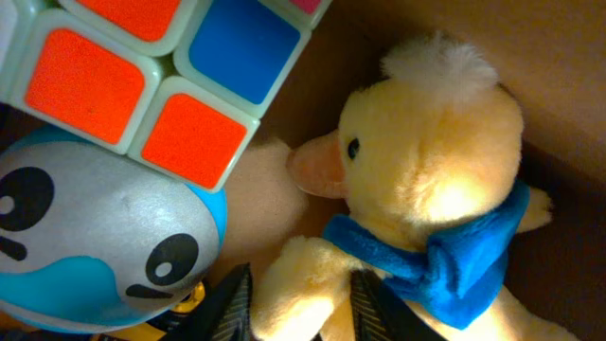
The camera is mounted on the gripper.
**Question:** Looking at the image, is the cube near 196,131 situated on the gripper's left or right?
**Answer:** Confirmed: left.

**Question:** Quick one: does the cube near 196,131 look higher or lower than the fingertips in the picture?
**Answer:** In the picture, the cube near 196,131 appears higher than the fingertips.

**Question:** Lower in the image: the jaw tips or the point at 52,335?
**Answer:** In the image, the point at 52,335 appears lower than the jaw tips.

